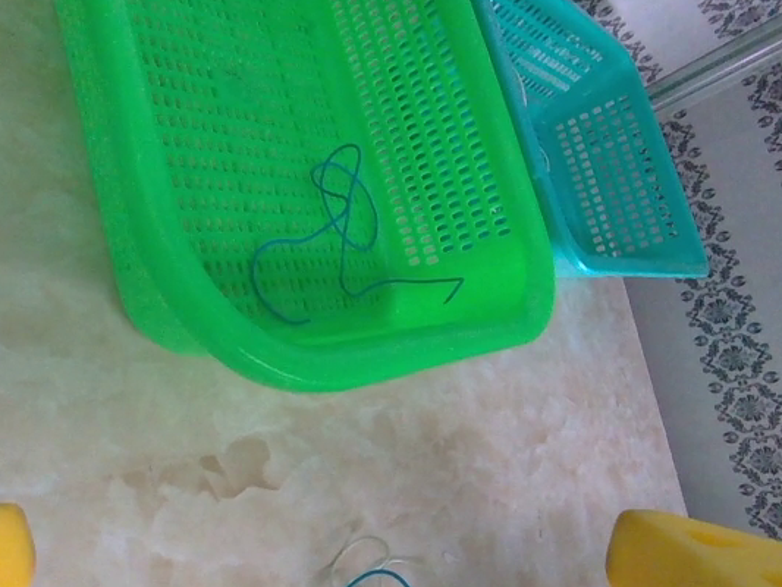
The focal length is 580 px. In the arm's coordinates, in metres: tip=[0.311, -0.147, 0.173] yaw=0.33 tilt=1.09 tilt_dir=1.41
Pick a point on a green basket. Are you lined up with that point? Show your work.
Green basket: pixel (225, 79)
Going straight down, the gripper lands at: (11, 565)
Error right in the image ≈ 0.056 m
Error up in the image ≈ 0.264 m
Image right, in the arm's axes = (cos(yaw), sin(yaw)) = (cos(0.33), sin(0.33)) = (0.946, 0.324)
Image up, in the arm's axes = (-sin(yaw), cos(yaw)) = (-0.324, 0.946)
Move = error right × image right + error up × image up = 0.056 × (0.946, 0.324) + 0.264 × (-0.324, 0.946) = (-0.033, 0.268) m
Target = tip + move = (0.311, -0.147) + (-0.033, 0.268) = (0.278, 0.121) m
Distance to move = √((-0.033)² + 0.268²) = 0.270 m
Lined up (within 0.02 m)? 0.270 ≥ 0.02, so no
